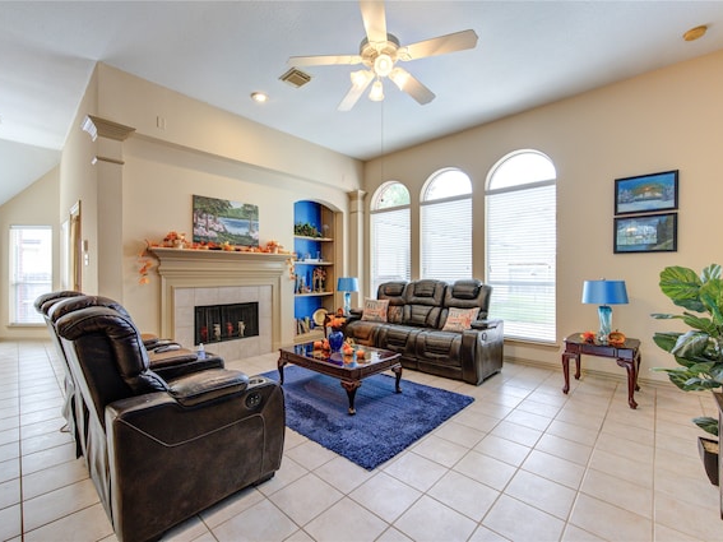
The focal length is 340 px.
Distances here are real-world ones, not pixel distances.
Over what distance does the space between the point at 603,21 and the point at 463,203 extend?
2603mm

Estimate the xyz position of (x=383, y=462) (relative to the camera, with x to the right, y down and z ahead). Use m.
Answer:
(0.14, 1.28, 2.28)

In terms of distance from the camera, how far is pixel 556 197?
437 cm

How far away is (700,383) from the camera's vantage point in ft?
6.40

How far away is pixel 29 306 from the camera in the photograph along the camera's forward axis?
5944 millimetres

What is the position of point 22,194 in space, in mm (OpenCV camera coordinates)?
(-6083, -1370, 5890)

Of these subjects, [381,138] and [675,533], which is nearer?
[675,533]

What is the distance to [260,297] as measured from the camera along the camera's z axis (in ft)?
16.6

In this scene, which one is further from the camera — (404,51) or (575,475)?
(404,51)

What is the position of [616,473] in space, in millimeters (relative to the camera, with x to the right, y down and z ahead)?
(1589, 1267, 2177)

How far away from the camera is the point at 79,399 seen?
2.02m

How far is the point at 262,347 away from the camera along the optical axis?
16.6 ft

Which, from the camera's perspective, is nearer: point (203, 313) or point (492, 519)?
point (492, 519)

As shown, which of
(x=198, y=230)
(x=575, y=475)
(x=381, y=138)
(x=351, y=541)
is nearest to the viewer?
(x=351, y=541)

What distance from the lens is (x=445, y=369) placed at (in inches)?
155

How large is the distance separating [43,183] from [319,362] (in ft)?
21.5

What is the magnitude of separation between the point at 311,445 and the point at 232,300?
110 inches

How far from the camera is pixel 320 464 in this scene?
2.25 m

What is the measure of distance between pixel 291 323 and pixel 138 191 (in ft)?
9.22

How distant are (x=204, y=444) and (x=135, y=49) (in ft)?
11.7

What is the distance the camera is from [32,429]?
8.76 feet

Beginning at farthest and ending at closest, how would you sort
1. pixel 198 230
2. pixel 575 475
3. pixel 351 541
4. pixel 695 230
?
pixel 198 230, pixel 695 230, pixel 575 475, pixel 351 541

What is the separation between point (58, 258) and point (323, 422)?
6.34 m
